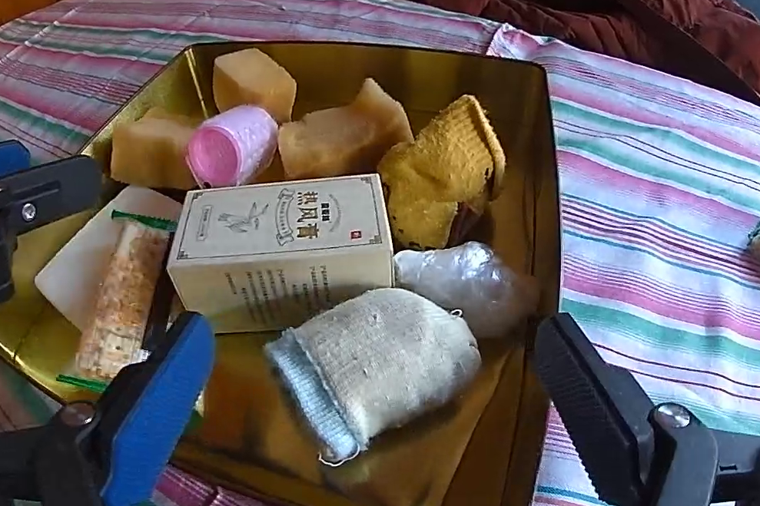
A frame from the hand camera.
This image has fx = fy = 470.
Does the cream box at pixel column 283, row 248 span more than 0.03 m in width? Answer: Yes
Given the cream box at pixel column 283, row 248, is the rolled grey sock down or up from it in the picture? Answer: Down
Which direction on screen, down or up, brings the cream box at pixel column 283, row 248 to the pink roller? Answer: Up
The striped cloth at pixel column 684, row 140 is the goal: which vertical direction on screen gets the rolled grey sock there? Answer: Up
